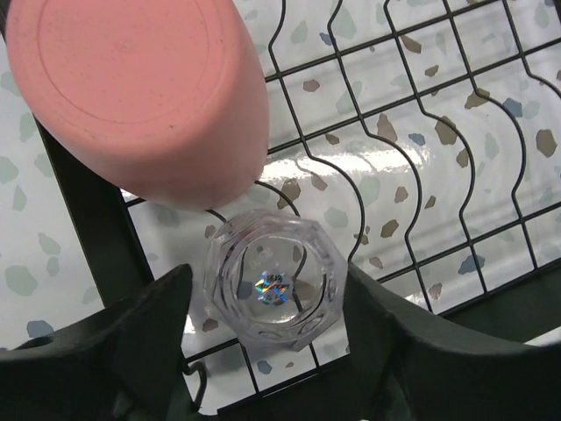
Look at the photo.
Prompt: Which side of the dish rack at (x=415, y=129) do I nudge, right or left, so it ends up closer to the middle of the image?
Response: right

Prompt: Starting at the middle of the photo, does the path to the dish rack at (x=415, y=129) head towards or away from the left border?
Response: away from

